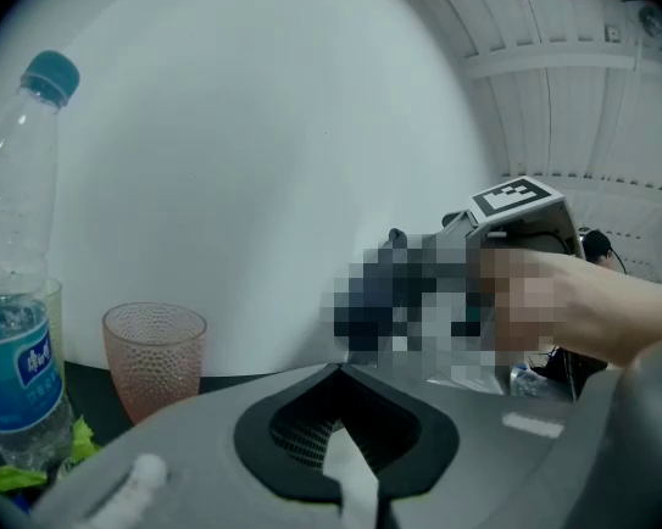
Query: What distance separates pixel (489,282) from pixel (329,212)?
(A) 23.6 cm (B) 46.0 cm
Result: A
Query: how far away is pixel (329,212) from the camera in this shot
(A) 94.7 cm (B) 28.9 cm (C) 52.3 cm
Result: B
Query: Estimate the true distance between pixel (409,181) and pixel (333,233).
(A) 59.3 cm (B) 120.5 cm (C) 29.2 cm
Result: C
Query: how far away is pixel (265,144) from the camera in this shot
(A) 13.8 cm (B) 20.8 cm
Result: B
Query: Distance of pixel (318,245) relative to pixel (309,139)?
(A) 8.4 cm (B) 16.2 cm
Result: B
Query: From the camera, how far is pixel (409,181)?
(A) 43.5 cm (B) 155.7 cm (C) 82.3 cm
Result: A
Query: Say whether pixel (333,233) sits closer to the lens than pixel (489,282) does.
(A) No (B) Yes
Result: A
